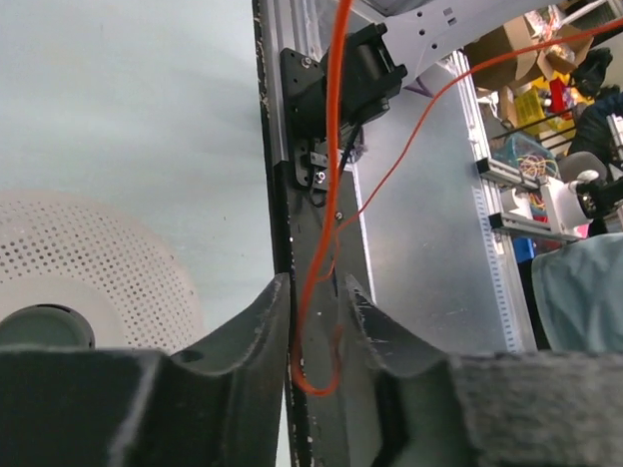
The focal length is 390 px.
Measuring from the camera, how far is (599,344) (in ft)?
2.98

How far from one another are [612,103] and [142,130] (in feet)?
8.57

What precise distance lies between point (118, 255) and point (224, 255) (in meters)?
0.13

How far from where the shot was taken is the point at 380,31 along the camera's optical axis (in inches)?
15.26

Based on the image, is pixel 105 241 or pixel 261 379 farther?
pixel 105 241

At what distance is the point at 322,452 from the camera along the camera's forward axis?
1.308 feet

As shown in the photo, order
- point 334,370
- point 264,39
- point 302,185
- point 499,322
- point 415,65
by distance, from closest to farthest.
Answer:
point 415,65 < point 334,370 < point 302,185 < point 264,39 < point 499,322

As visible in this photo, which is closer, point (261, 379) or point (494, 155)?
point (261, 379)

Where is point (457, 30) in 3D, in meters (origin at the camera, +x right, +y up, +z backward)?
(0.144, 0.200, -0.379)

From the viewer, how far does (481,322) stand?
664 mm

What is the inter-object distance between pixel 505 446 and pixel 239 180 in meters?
0.42

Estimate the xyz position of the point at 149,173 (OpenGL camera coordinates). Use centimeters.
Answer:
(-15.2, 5.7, -36.7)

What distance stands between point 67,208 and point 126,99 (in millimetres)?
162

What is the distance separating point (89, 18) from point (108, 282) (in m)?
0.27

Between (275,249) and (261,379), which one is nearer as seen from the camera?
(261,379)

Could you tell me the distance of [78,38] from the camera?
0.36 m

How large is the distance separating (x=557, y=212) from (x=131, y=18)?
0.97 metres

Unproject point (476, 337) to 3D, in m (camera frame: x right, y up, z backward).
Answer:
(0.276, -0.174, -0.642)

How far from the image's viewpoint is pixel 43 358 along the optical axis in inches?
1.38

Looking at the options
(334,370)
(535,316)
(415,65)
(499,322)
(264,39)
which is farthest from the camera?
(535,316)

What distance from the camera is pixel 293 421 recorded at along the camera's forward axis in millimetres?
393

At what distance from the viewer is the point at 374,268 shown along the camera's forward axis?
1.724ft

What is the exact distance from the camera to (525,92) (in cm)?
358.4
